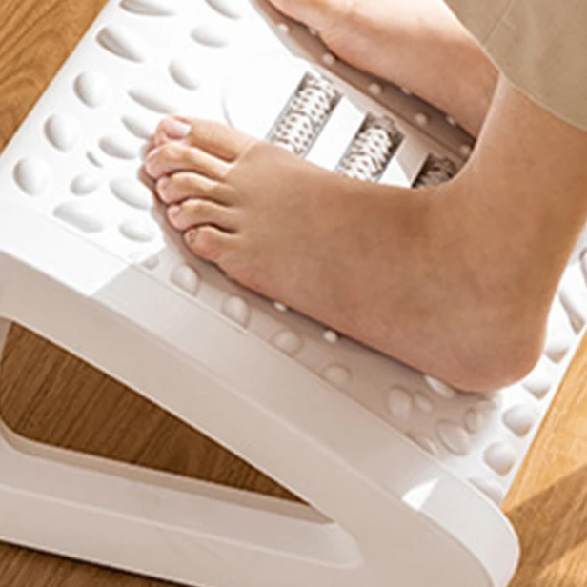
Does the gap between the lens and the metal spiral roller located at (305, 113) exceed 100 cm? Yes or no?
yes
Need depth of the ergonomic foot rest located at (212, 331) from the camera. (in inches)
57.2 in
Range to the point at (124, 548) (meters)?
1.545 m
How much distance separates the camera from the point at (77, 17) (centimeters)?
181.7 cm
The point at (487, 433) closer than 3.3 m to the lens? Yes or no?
yes
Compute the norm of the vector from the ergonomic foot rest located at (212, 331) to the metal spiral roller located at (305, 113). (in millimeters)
167 mm
